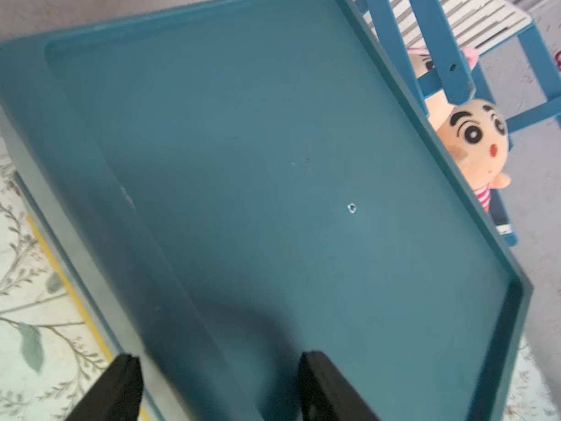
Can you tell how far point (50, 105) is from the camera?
7.6 cm
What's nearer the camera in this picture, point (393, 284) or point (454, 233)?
Point (393, 284)
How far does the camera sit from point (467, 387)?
15.5 cm
